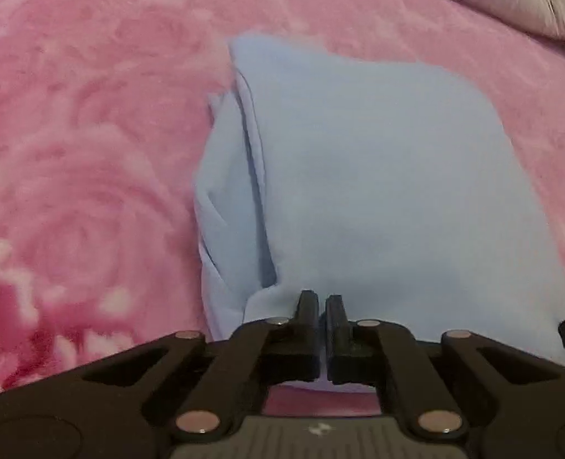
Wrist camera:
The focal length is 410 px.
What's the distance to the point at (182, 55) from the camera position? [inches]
12.2 inches

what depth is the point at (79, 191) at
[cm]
19.7 centimetres

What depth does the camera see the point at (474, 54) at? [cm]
52.3 centimetres

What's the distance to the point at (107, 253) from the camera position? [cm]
18.1 centimetres

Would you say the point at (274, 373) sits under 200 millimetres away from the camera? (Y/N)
Y

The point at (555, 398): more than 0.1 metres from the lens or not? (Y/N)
N

